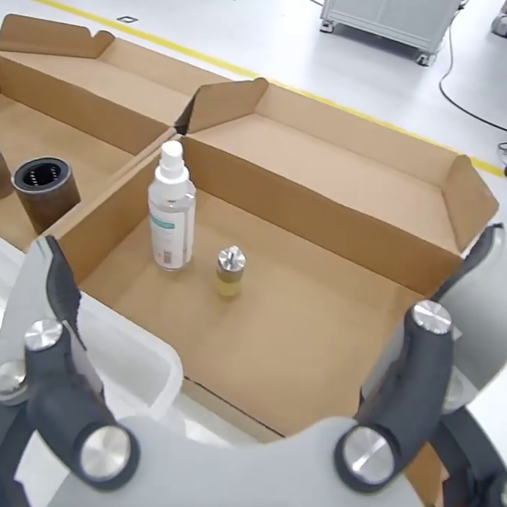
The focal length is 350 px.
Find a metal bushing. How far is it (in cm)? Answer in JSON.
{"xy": [54, 194], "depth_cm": 31.7}
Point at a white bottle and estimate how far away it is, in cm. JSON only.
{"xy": [172, 194], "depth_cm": 27.9}
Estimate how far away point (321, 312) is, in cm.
33.9
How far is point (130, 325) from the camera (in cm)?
21.4
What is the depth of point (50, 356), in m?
0.077
